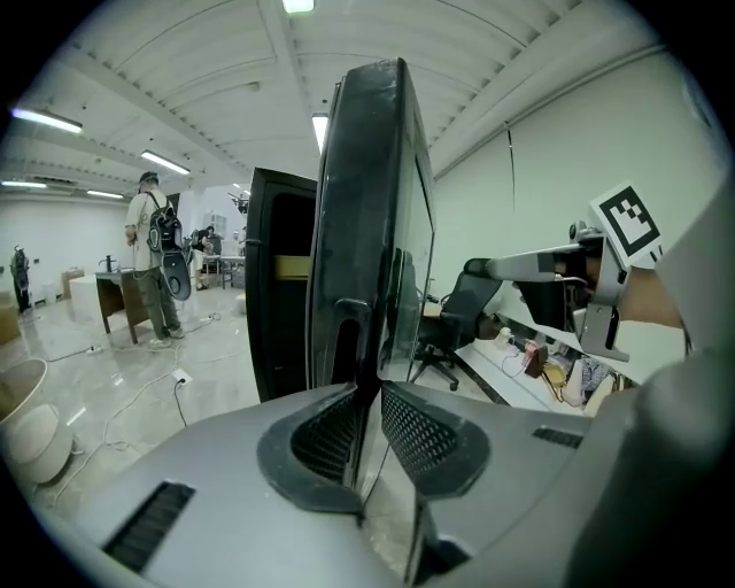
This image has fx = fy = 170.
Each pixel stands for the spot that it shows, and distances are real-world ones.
How far apart, point to point, are the point at (261, 200) and the point at (459, 287)?

roughly 1.74 metres

How far apart, point to point, are the point at (493, 335) and the point at (231, 254)?

roughly 5.26 metres

How far apart, point to point, are the point at (474, 213) and the point at (223, 269)?

roughly 5.09 metres

Given the point at (231, 254) and the point at (459, 287), return the one closer to the camera.

the point at (459, 287)

